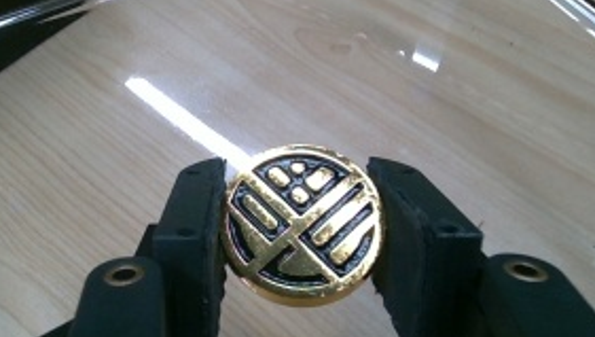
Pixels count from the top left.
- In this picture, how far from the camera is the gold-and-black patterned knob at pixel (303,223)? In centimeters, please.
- Depth: 8.7 centimeters.
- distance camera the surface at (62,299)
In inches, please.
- Estimated at 6.1 inches.
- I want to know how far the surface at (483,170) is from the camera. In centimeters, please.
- Maybe 18.6 centimeters.
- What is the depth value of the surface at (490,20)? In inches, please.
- About 8.9 inches.
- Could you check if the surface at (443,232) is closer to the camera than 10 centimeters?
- yes
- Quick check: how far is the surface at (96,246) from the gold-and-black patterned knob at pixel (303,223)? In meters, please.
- approx 0.110 meters
